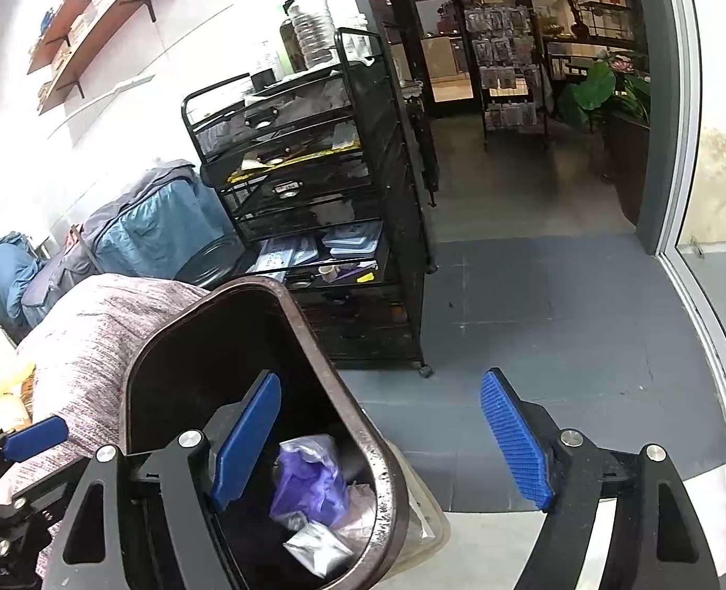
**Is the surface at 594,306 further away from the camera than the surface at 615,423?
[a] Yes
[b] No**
a

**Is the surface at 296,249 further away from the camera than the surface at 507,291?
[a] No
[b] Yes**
a

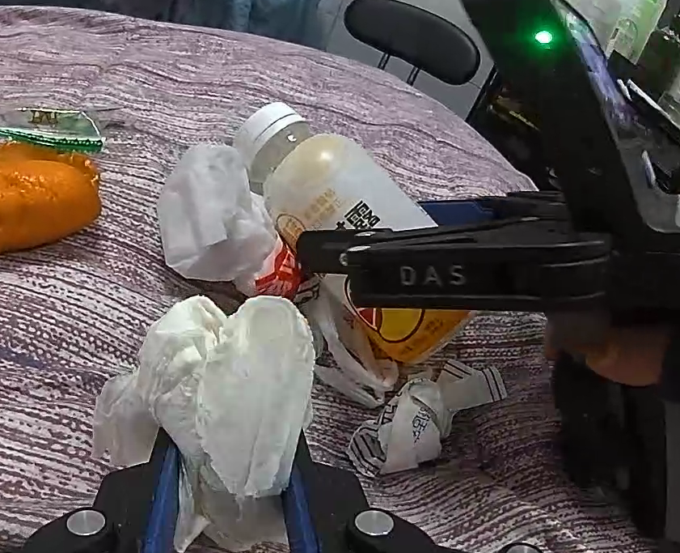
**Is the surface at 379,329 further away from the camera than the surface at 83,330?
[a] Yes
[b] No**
a

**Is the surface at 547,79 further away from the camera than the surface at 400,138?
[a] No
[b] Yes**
a

